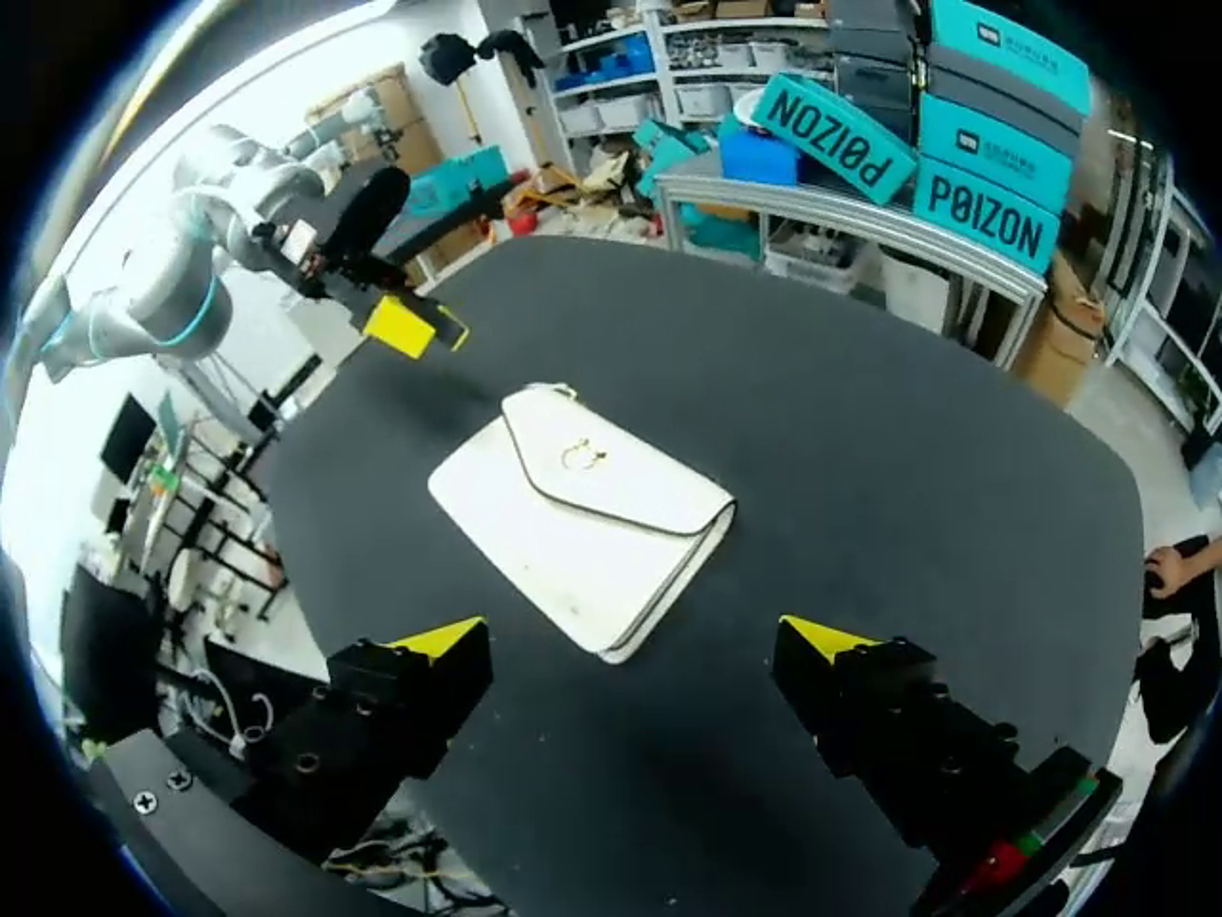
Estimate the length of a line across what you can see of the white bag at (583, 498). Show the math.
Real size ≈ 13.2 cm
Edge pixels: (515, 585), (633, 435)
Size in the image = sqrt((633 - 515)^2 + (585 - 435)^2) = 191 px
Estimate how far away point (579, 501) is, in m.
0.25
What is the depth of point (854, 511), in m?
0.28
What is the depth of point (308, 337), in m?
1.98
